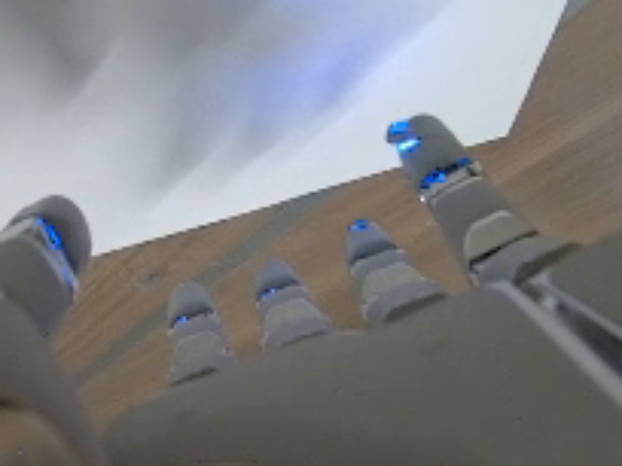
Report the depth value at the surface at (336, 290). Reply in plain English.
The surface at (336, 290) has a depth from the camera of 43.5 cm.
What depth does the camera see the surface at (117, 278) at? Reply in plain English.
The surface at (117, 278) is at a depth of 32.8 cm.
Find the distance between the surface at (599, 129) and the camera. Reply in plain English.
The distance from the camera to the surface at (599, 129) is 33.9 cm.
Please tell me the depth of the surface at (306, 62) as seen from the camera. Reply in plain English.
The camera sees the surface at (306, 62) at a depth of 22.0 cm.
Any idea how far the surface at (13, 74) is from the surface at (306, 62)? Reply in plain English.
A string stretched from the surface at (13, 74) to the surface at (306, 62) would measure 9.3 cm.
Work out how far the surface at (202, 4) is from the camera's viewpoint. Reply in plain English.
Along the camera's viewing axis, the surface at (202, 4) is 18.1 cm out.
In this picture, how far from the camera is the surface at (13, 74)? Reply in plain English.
Measured from the camera, the surface at (13, 74) is 17.9 cm away.
